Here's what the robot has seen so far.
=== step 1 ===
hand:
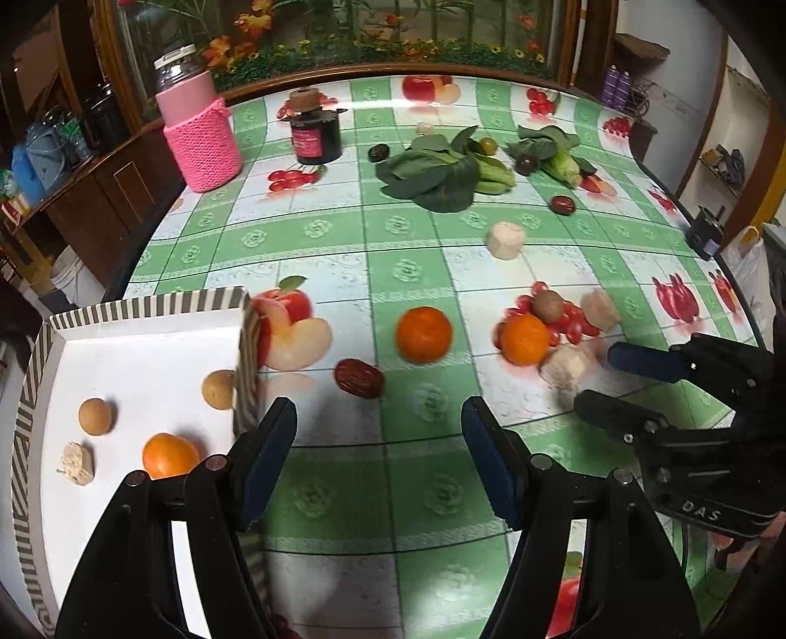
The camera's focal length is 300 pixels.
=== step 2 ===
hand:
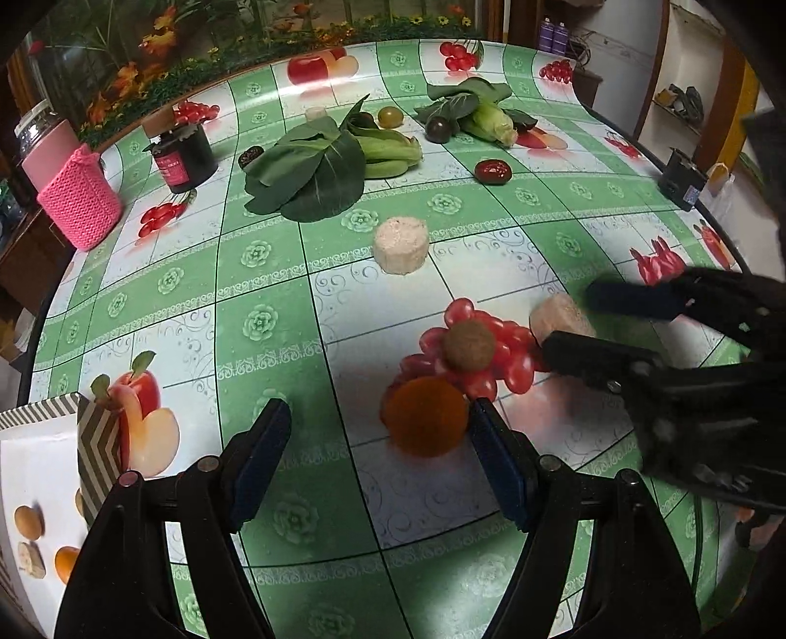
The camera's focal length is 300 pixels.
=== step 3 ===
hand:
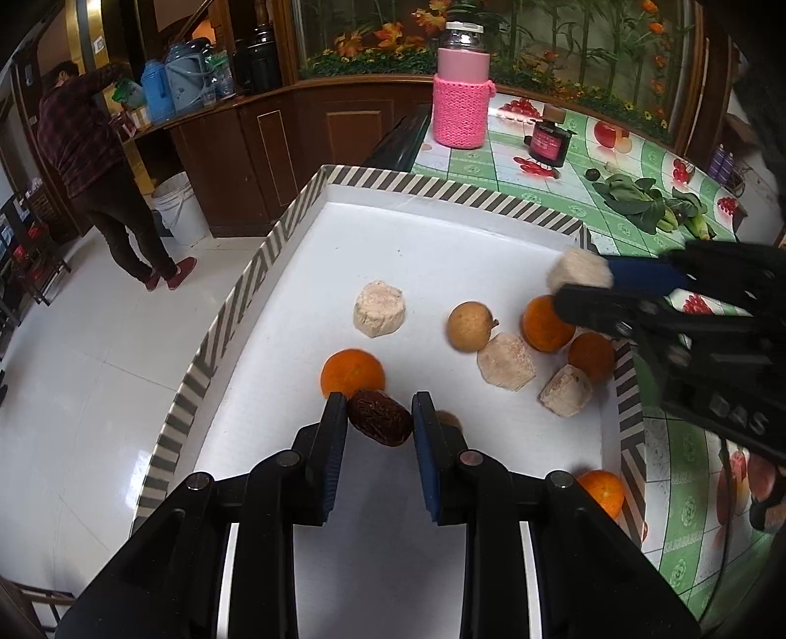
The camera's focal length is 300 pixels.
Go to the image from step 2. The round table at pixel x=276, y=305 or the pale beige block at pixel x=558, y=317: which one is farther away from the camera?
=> The round table
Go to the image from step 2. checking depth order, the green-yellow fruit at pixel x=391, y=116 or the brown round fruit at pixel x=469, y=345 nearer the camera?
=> The brown round fruit
